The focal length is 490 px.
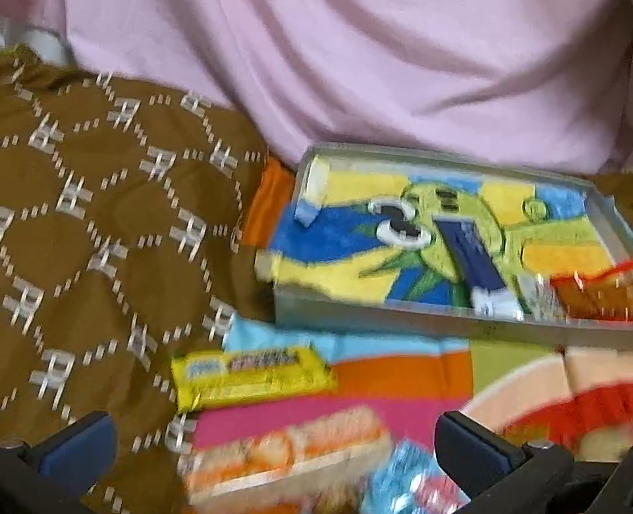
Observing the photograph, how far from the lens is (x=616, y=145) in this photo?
57.7 cm

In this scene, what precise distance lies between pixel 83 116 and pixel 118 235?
5.26 inches

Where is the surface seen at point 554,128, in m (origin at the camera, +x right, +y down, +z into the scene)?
(0.309, -0.170, 0.571)

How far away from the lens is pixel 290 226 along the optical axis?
42.1 cm

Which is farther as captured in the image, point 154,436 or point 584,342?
point 584,342

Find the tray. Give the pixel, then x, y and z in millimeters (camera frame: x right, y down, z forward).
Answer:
(468,321), at (112, 46, 348)

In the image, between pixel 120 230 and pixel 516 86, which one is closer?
pixel 120 230

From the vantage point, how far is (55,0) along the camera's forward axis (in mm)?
499

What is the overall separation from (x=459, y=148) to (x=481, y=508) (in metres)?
0.54

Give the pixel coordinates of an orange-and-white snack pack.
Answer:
[290, 459]

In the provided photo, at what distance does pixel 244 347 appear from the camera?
369 mm

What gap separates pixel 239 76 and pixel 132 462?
1.357 ft

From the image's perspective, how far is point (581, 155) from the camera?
56.4cm

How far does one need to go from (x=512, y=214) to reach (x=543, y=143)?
134mm

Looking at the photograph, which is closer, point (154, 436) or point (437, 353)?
point (154, 436)

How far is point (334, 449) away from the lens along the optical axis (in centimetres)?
26.7

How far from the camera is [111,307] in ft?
1.01

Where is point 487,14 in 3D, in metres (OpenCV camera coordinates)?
(0.216, -0.303, 0.535)

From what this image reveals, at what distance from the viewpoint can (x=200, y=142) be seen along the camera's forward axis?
0.42 metres
